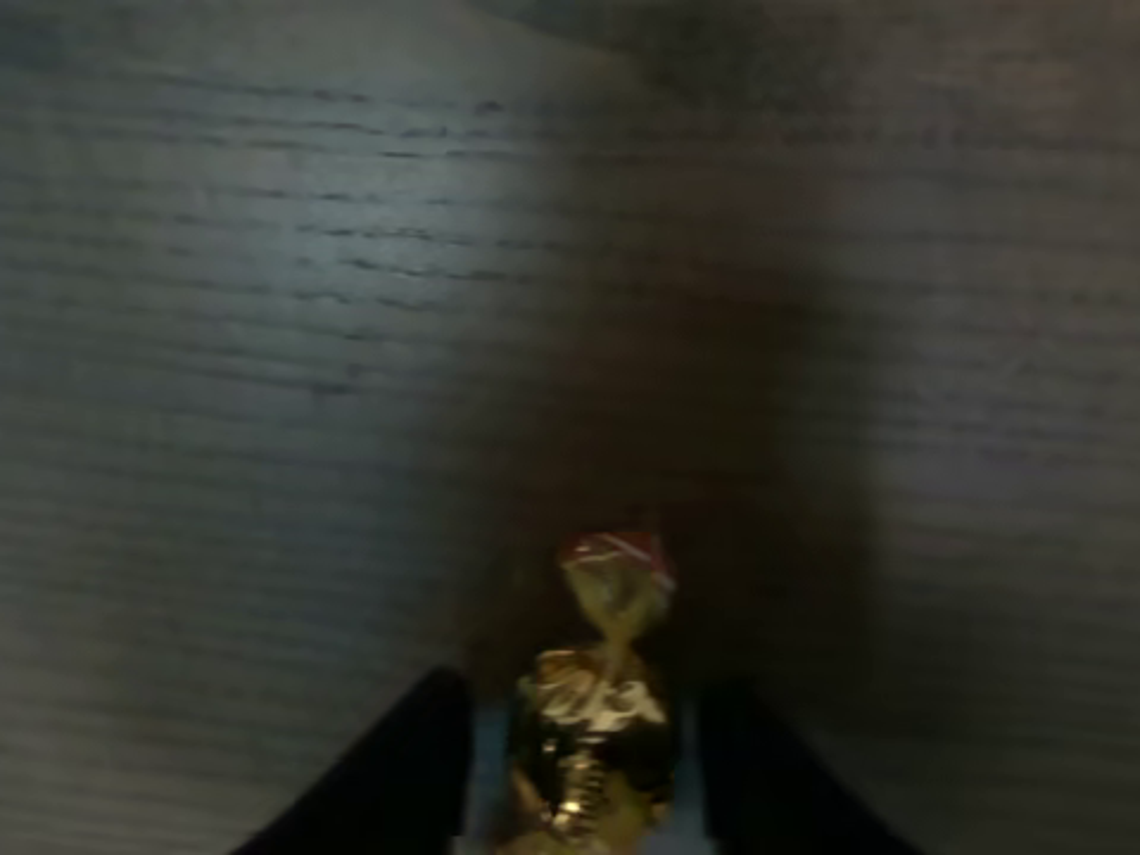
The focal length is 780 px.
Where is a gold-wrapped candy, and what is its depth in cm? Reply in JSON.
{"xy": [590, 727], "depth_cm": 9.4}
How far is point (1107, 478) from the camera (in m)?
0.094
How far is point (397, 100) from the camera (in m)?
0.091
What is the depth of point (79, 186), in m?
0.097
